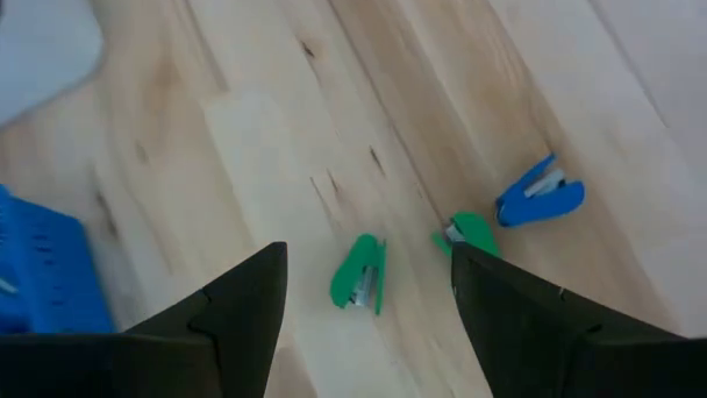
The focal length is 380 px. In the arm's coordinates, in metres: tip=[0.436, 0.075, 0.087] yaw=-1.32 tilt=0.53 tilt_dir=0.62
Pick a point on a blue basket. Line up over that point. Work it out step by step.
Blue basket: pixel (30, 286)
Where the gripper would land: (393, 252)
Gap right in the picture ≈ -0.160 m
Gap up in the picture ≈ -0.016 m
Picture right, in the arm's axes = (cos(yaw), sin(yaw)) = (cos(-1.32), sin(-1.32)) = (0.248, -0.969)
Picture up, in the arm's axes = (-sin(yaw), cos(yaw)) = (0.969, 0.248)
Move = gap right × picture right + gap up × picture up = -0.160 × (0.248, -0.969) + (-0.016) × (0.969, 0.248) = (-0.055, 0.151) m
Goal = tip + move = (0.436, 0.075) + (-0.055, 0.151) = (0.381, 0.226) m
Length of the move = √((-0.055)² + 0.151²) = 0.161 m
Lined up before the move (within 0.02 m)? 0.161 ≥ 0.02, so no
